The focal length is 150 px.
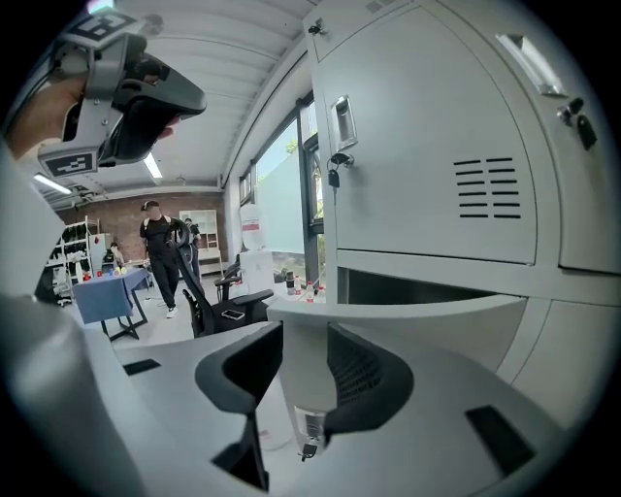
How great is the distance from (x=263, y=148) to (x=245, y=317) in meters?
2.570

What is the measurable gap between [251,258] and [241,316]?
58.7 cm

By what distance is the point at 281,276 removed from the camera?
183.0 centimetres

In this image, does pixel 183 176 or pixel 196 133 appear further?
pixel 183 176

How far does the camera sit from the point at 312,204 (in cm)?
135.3

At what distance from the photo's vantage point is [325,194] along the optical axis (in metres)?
0.251

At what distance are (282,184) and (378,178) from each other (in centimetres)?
187.9

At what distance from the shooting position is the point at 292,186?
5.422 feet

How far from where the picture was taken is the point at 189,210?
3.195 metres

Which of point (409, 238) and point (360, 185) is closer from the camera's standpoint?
point (409, 238)

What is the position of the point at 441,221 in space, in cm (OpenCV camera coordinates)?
(14.1, -3.1, 12.1)

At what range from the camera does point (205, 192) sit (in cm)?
334.5

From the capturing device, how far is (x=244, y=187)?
3136mm

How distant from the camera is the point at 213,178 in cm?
334.5

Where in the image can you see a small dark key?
(309,449)

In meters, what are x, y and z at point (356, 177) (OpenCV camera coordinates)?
(0.072, -0.109, 0.197)

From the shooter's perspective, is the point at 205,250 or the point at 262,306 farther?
the point at 205,250

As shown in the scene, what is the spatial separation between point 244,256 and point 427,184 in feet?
4.901
